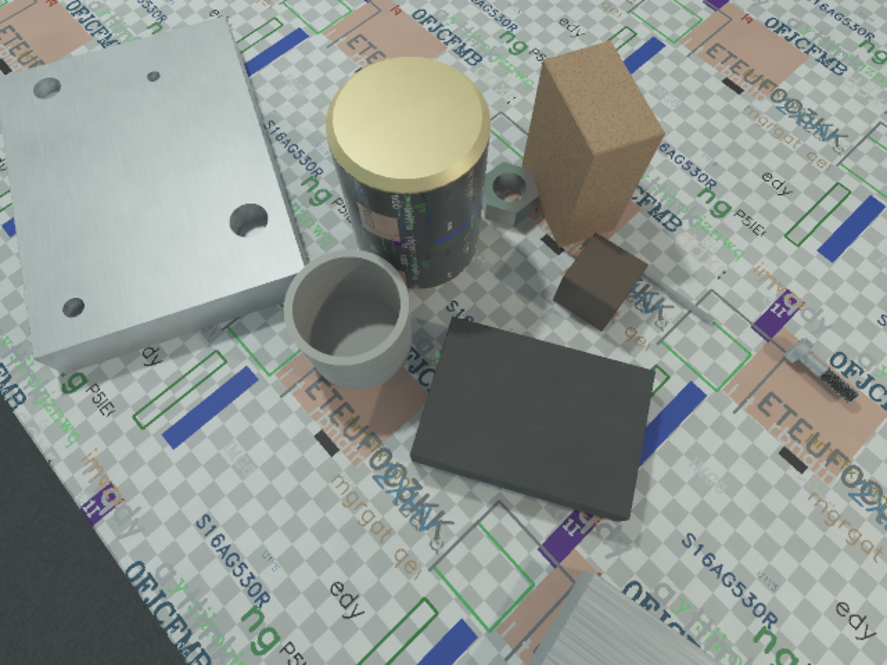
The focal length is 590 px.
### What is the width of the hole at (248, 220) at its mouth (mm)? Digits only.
22

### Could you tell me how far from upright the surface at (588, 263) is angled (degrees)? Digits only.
90

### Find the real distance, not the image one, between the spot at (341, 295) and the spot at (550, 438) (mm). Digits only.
143

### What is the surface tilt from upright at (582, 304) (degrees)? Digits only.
0

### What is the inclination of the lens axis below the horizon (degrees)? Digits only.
70

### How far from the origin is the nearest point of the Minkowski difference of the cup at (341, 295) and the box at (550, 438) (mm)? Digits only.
19

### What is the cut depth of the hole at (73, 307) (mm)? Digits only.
11

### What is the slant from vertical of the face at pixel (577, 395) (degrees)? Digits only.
90

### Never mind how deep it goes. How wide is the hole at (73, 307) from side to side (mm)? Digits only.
12

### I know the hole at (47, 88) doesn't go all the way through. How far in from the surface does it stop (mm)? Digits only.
10

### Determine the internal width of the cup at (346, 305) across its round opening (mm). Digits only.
54

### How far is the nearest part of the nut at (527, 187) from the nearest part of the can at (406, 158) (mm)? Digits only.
6

